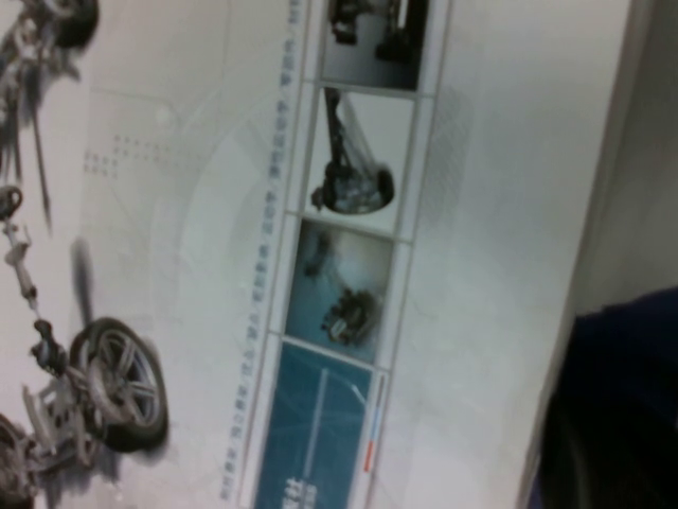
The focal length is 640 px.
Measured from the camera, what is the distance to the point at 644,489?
3.31 inches

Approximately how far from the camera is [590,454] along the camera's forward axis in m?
0.09
